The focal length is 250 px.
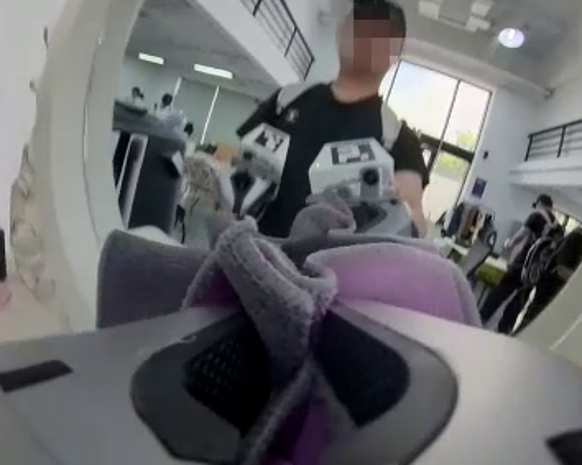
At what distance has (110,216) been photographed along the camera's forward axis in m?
0.214

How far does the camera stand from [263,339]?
0.101 meters

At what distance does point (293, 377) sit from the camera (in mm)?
105

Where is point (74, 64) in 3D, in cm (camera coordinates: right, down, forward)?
(-20.5, -14.1, 15.3)

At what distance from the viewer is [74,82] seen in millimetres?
160

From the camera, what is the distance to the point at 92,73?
17.0cm

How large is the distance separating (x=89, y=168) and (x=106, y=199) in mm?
34

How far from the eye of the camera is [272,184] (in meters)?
0.440

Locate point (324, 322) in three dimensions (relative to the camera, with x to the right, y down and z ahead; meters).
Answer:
(0.013, 0.036, 0.099)

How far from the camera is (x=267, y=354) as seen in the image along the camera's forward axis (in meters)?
0.103

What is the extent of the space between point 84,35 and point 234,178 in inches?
11.97

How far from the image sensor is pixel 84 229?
0.619 ft

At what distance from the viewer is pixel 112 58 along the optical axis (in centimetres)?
17.9

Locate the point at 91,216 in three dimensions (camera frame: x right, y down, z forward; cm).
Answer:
(-18.2, -0.7, 19.5)
